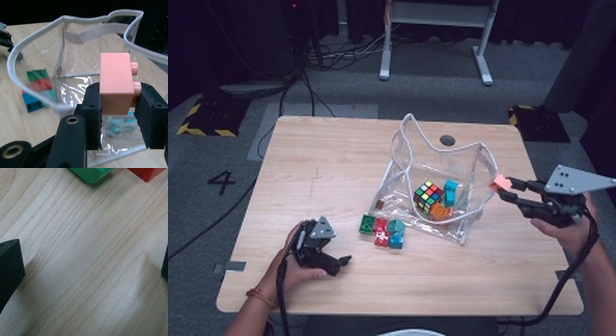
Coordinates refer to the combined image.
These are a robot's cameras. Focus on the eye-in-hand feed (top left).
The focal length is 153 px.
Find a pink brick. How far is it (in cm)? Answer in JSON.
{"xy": [117, 84], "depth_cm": 8.9}
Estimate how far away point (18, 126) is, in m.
0.303
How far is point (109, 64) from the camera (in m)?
0.097
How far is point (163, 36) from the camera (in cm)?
191.1
